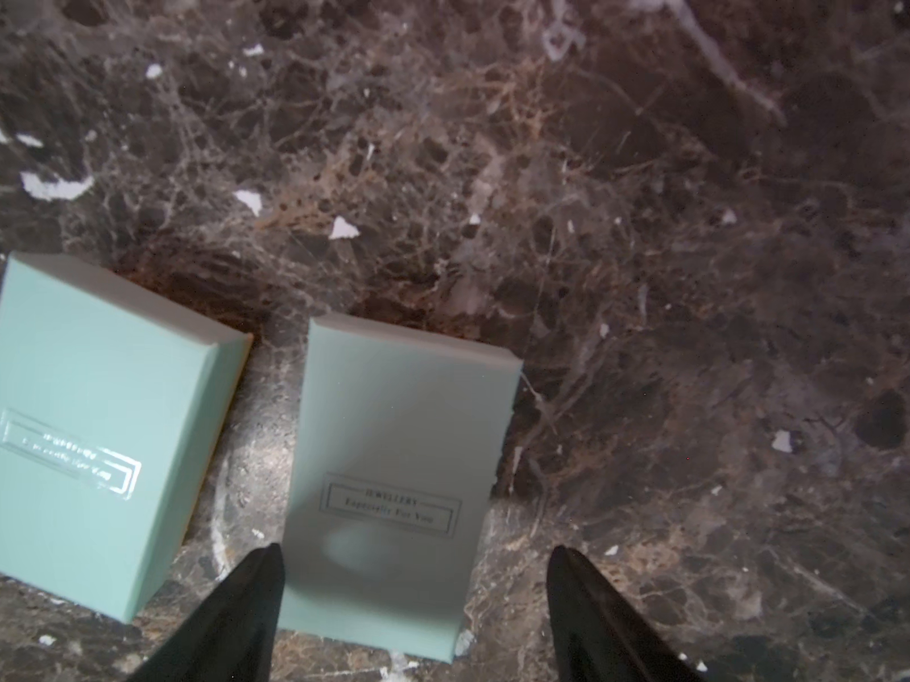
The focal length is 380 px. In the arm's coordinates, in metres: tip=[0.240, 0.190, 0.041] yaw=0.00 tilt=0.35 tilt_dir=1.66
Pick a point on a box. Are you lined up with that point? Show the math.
Box: at (408, 396)
Where the gripper would land: (414, 560)
Gap right in the image ≈ -0.002 m
Gap up in the image ≈ 0.040 m
Image right, in the arm's axes = (cos(yaw), sin(yaw)) = (cos(0.00), sin(0.00)) = (1.000, 0.000)
Image up, in the arm's axes = (-sin(yaw), cos(yaw)) = (0.000, 1.000)
Move = gap right × image right + gap up × image up = -0.002 × (1.000, 0.000) + 0.040 × (0.000, 1.000) = (-0.002, 0.040) m
Target = tip + move = (0.240, 0.190) + (-0.002, 0.040) = (0.238, 0.230) m
Length of the move = √((-0.002)² + 0.040²) = 0.040 m
Lined up (within 0.02 m)? 0.040 ≥ 0.02, so no
